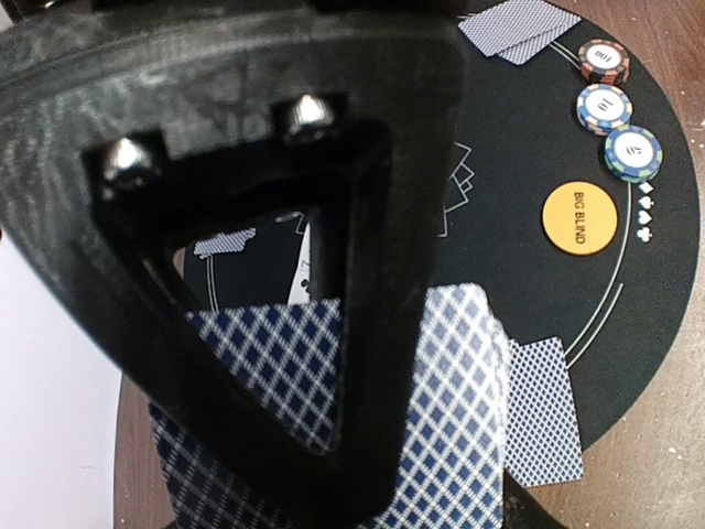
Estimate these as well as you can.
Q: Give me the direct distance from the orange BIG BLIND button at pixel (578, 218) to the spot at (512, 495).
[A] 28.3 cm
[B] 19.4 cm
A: [B]
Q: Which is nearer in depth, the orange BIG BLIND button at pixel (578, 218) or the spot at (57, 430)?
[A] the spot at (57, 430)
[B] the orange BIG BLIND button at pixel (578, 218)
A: [B]
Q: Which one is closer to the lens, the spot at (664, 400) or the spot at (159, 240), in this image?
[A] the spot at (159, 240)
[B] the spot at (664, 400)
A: [A]
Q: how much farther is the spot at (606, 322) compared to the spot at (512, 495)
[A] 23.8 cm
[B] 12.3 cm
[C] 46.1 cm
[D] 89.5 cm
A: [B]
